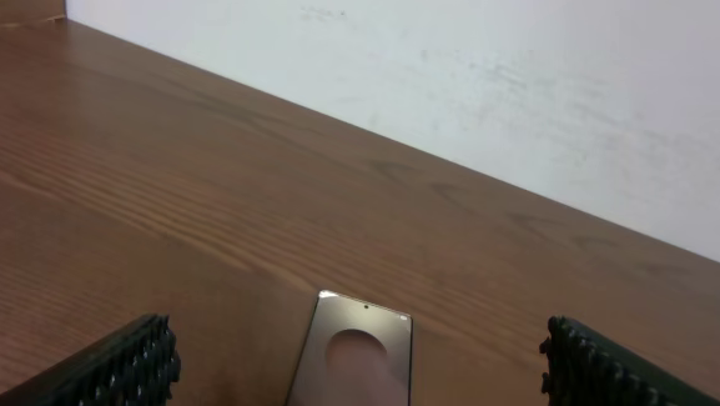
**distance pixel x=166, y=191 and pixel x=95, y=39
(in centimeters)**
Roughly 36.7cm in a straight line.

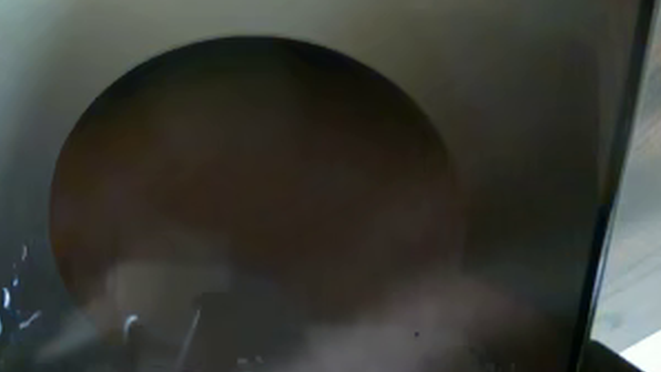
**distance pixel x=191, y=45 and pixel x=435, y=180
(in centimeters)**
Roughly 2.7cm in a straight line.

